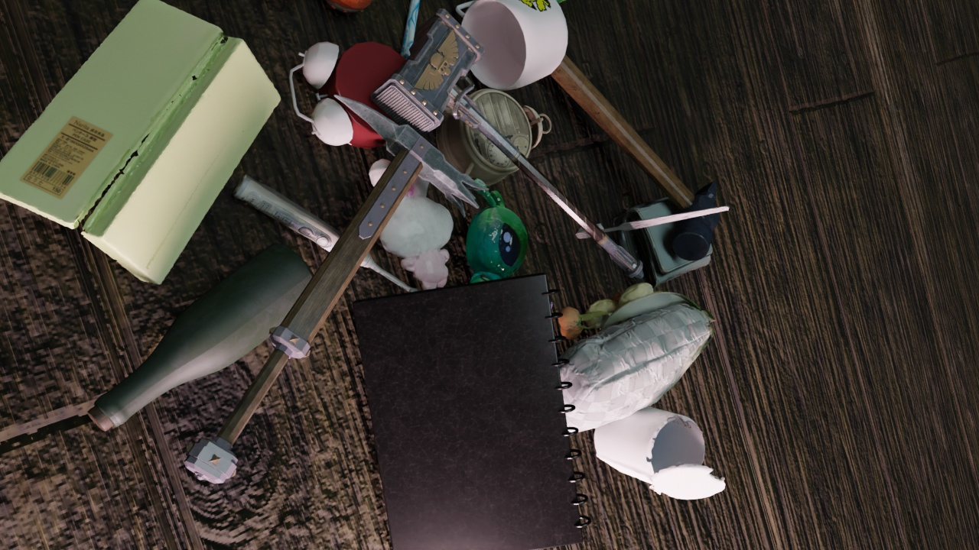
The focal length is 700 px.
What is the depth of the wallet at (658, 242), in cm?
84.2
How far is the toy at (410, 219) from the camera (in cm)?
63.3
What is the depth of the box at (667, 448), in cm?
70.8
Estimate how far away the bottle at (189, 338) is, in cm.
50.3
